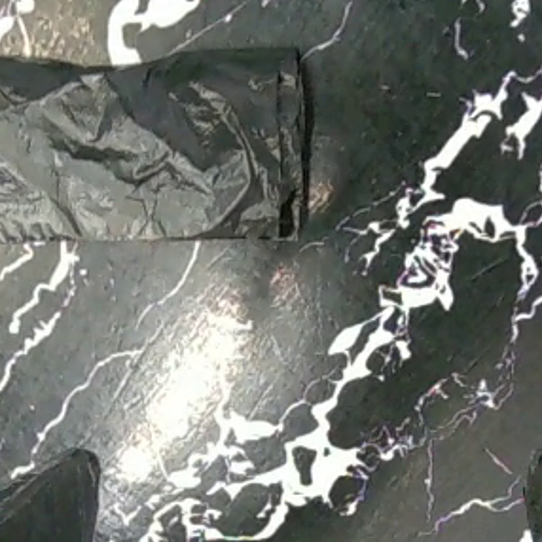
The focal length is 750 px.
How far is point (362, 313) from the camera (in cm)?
29.2
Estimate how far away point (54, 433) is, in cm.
30.8
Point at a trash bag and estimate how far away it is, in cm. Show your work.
Pixel: (177, 146)
Endpoints: (116, 69), (117, 240)
Apparent span = √((117 - 116)² + (240 - 69)²) = 171 px
Actual span ≈ 5.5 cm
Depth = focal length × actual span / apparent span = 750 × 5.5 / 171 = 24.1 cm
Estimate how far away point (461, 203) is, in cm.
28.0
